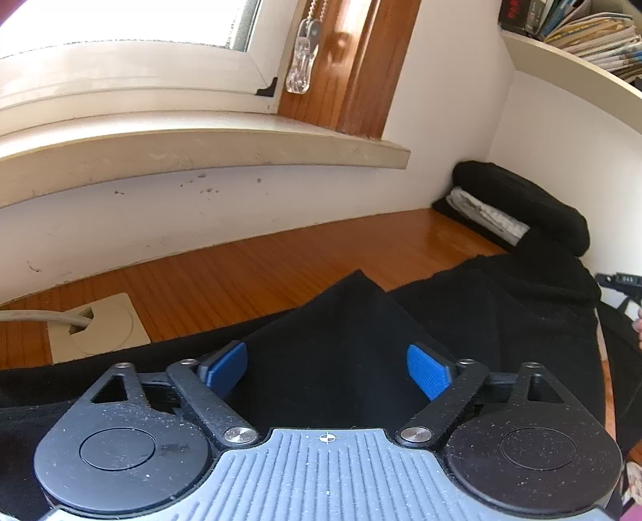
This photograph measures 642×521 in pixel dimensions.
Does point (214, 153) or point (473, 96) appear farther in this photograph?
point (473, 96)

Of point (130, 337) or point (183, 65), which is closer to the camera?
point (130, 337)

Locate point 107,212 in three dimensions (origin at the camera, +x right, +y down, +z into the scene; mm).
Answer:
(-160, -41, 171)

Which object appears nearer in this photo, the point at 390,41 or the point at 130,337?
the point at 130,337

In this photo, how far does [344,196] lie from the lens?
38.1 centimetres

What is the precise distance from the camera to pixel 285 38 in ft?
0.92

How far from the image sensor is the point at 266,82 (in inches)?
11.92

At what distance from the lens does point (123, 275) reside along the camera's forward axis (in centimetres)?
19.8

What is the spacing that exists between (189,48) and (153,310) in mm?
253

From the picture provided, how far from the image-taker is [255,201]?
280mm

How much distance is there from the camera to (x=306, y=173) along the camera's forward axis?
1.010 ft

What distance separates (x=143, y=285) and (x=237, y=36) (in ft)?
0.92

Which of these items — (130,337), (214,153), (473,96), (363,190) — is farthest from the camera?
(473,96)

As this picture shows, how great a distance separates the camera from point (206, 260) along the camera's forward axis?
0.25 m

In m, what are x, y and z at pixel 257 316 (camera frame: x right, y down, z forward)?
(-0.052, 0.034, 0.209)

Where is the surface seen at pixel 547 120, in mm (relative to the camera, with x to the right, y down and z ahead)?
(602, -414, 600)

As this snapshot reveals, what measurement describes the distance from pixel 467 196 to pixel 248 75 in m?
0.48

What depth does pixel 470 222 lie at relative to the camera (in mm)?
559

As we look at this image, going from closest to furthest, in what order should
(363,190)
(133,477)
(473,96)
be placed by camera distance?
(133,477)
(363,190)
(473,96)

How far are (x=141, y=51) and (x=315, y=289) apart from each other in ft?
0.94

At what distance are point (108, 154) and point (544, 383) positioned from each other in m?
0.22

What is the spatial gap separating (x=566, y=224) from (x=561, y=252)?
0.06 metres

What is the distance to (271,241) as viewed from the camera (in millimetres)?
305
